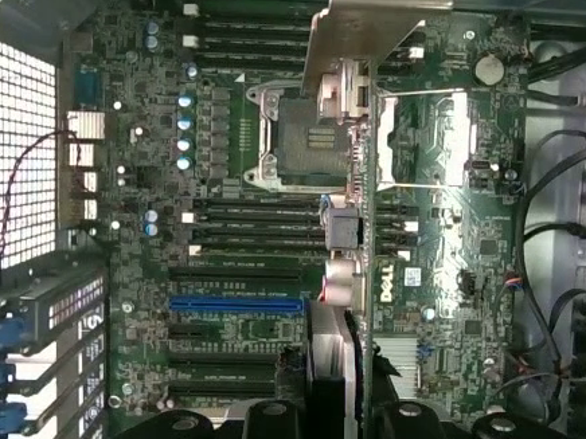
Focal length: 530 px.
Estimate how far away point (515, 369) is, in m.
0.380
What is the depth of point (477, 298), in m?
0.377
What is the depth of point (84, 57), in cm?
34.5
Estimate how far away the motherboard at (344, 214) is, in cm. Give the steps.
True size ~ 29.0 cm
Endpoints: (86, 214), (511, 214)
Size in the image = 511 - 86 = 425 px
Distance from the camera = focal length * true size / size in the image = 530 * 29.0 / 425 = 36.2 cm
